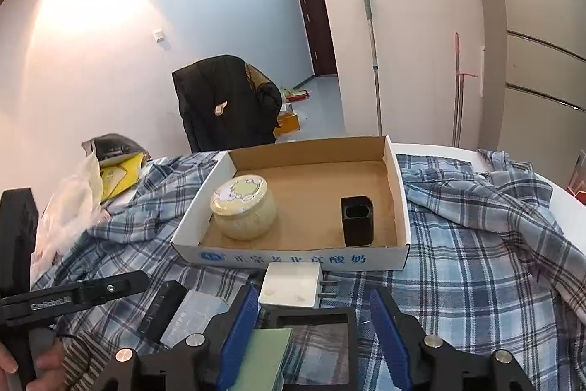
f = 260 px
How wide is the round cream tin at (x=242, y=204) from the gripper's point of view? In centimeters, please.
about 6.7 cm
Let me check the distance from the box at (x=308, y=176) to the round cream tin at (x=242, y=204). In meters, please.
about 0.121 m
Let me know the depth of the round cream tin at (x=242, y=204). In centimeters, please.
about 25.4 cm
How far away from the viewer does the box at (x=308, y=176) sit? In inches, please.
about 13.5 in
